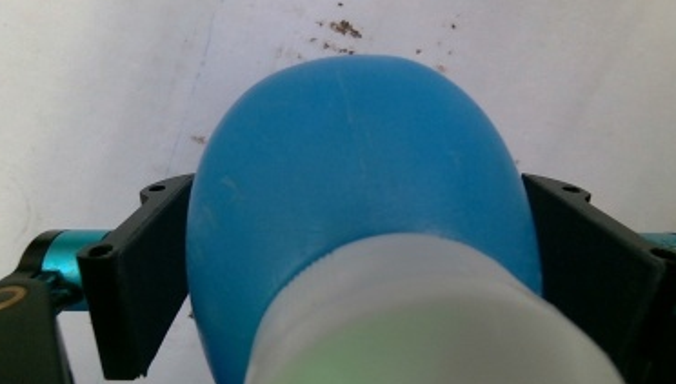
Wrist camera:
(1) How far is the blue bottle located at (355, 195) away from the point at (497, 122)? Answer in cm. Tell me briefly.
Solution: Approximately 17.4 centimeters.
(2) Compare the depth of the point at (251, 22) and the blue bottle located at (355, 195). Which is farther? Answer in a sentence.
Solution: I think the point at (251, 22).
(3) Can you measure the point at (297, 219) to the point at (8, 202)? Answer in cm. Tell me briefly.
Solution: approx 21.3 centimeters
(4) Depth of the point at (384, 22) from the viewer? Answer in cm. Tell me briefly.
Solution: Estimated at 20.1 centimeters.
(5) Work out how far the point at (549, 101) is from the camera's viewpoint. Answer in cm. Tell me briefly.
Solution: Estimated at 22.0 centimeters.
